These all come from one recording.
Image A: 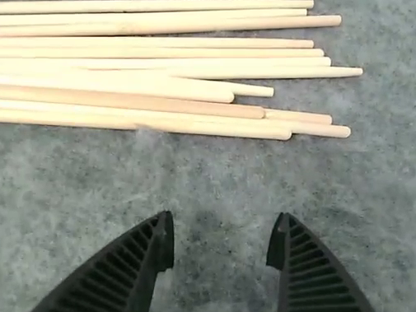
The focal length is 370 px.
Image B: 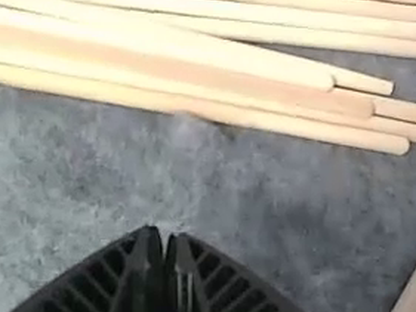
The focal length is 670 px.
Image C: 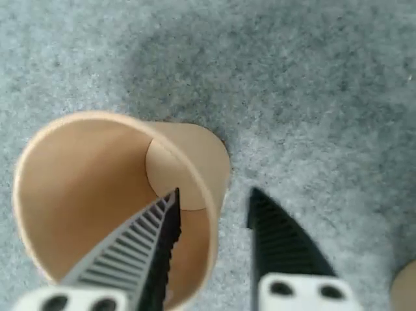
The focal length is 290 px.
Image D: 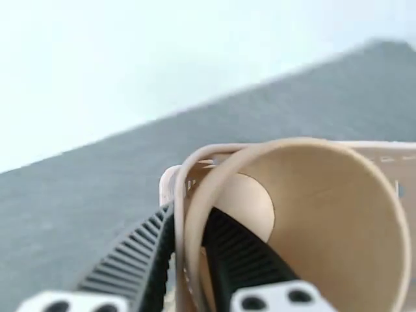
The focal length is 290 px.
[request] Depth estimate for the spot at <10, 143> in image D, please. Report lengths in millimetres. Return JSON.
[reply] {"result_mm": 391}
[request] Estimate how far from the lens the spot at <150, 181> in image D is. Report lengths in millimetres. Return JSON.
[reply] {"result_mm": 373}
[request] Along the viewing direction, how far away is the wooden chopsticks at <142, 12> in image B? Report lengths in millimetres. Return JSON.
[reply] {"result_mm": 199}
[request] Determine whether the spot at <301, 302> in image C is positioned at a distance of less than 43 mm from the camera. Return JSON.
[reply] {"result": false}
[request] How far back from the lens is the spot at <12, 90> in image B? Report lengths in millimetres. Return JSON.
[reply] {"result_mm": 191}
